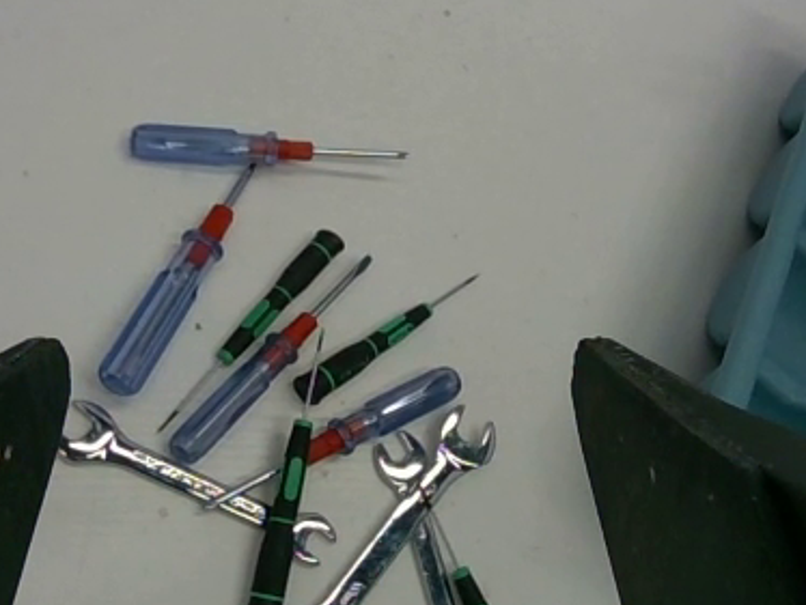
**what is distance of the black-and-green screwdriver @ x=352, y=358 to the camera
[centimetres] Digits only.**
45.4

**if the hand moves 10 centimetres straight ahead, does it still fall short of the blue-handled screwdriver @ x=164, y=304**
Yes

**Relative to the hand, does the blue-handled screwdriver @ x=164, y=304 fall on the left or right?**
left

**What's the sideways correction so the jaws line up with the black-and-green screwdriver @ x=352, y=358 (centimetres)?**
right by 0.7

